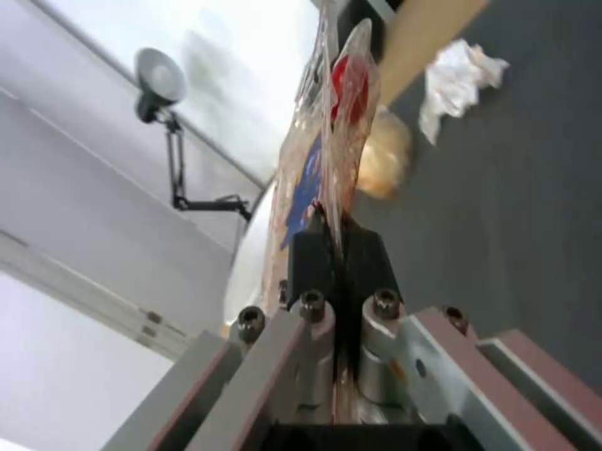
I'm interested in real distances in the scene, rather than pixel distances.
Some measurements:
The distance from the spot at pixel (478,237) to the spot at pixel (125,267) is 118 cm.
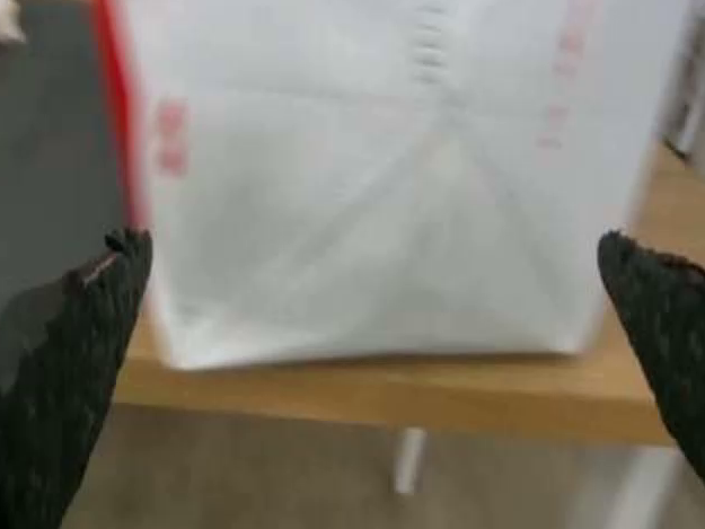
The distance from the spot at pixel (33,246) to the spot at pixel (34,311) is 23 cm.
